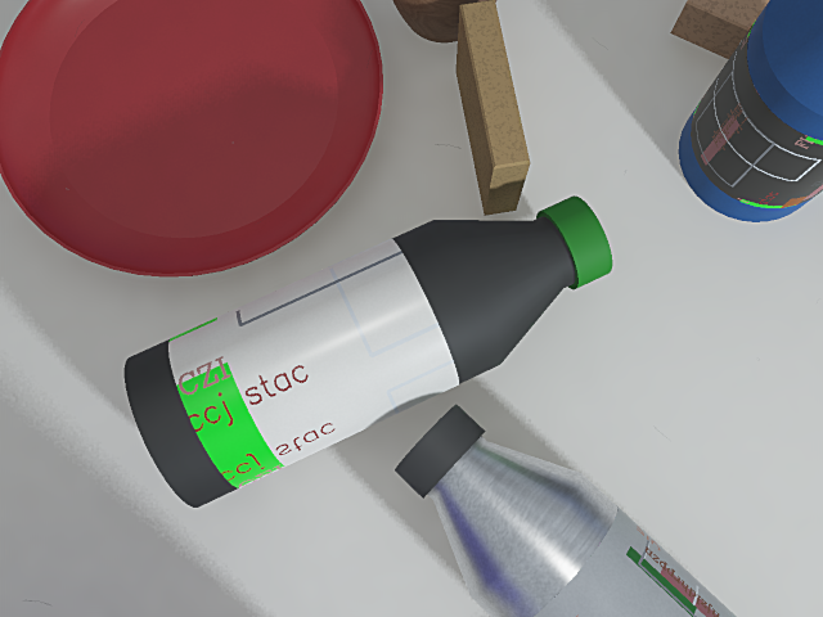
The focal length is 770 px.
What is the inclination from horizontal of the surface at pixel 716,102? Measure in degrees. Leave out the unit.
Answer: 90
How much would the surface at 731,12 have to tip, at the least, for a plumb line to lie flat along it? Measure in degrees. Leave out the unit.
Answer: 88
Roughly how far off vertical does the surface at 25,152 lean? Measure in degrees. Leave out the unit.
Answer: 65
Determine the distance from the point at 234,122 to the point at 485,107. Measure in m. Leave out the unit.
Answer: 0.107
